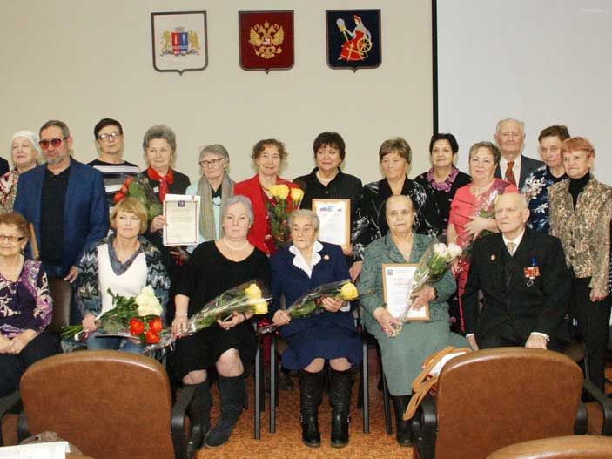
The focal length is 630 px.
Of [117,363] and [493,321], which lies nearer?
[117,363]

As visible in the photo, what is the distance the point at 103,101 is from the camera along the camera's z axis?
7131 mm

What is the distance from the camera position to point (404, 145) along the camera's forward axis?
14.7 ft

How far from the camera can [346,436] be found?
374cm

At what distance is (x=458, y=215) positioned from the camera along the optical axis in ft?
13.8

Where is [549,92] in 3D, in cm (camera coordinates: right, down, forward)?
(259, -145, 659)

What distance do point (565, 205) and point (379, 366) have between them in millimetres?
1856

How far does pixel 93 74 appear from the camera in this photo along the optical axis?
279 inches

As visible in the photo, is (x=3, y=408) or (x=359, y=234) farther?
(x=359, y=234)

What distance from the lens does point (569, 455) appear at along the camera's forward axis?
1.41 meters

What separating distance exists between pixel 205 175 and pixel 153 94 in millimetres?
2974

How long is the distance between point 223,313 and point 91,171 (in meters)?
1.50

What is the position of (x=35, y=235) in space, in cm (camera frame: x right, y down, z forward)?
(-183, 4, 430)

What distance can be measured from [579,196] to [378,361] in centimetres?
208

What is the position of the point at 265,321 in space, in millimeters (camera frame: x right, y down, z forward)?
(-250, 578, 3942)

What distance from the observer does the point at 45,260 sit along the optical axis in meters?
4.30

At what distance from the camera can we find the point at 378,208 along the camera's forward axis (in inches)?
175

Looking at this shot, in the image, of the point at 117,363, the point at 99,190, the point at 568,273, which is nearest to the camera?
the point at 117,363

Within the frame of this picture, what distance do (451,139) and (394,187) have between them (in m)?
0.54

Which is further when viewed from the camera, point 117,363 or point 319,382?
point 319,382

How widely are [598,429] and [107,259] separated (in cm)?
284

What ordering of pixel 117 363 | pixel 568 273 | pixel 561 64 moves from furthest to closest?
pixel 561 64 > pixel 568 273 > pixel 117 363

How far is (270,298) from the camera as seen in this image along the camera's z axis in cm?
371
